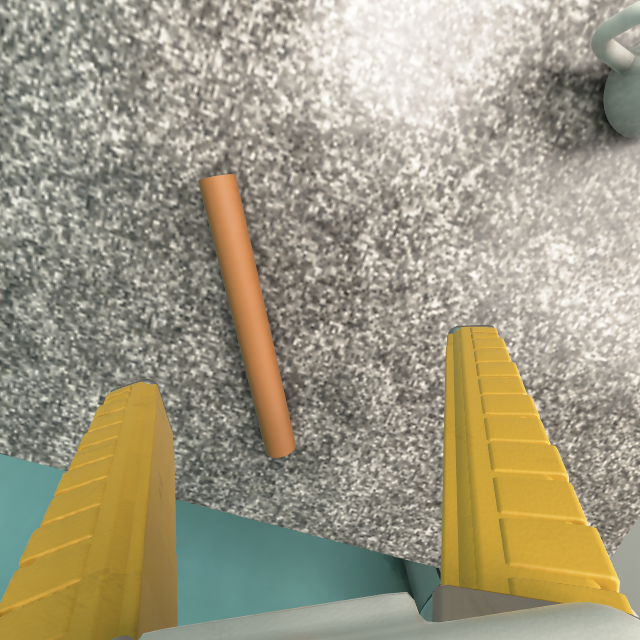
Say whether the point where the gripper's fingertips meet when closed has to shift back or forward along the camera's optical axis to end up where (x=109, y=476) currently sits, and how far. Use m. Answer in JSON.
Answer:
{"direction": "back", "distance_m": 0.070}

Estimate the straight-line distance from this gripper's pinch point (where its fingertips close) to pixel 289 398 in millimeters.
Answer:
168

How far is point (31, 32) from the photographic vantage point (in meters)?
0.251

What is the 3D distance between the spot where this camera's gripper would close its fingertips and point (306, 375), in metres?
0.158

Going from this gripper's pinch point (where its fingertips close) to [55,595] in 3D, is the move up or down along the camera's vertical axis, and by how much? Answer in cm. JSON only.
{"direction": "down", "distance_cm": 2.0}

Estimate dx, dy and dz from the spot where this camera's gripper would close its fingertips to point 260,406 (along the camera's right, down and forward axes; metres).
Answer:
(-0.041, 0.042, 0.136)

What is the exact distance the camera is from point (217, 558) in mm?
989

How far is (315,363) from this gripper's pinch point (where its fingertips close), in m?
0.154

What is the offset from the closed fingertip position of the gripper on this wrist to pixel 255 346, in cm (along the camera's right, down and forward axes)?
(-4.3, -0.7, 12.2)

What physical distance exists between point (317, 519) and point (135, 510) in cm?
31.7

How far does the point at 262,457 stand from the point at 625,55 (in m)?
0.393

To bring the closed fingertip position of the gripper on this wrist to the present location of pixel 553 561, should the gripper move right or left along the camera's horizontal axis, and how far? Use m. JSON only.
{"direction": "right", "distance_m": 0.040}

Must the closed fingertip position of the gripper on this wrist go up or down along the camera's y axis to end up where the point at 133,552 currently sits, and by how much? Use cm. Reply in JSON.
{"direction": "down", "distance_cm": 1.8}

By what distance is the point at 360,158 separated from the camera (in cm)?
27.8

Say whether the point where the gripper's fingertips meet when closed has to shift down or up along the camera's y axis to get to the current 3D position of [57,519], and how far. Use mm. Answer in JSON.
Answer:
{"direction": "down", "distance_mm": 17}

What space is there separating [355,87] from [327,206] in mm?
81

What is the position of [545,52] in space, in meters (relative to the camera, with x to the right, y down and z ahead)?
(0.155, -0.184, 0.263)

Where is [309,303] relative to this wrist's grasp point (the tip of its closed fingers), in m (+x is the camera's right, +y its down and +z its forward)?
(-0.002, -0.040, 0.140)

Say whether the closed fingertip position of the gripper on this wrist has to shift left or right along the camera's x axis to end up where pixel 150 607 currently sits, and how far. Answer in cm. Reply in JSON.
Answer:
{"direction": "left", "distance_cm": 2.5}

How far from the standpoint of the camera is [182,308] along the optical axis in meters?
0.304
